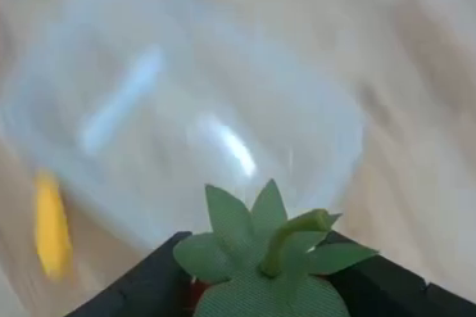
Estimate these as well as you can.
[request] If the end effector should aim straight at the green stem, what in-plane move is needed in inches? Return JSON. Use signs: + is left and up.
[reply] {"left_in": -0.4, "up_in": 0.6}
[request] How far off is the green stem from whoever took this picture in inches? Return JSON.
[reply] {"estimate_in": 3.5}
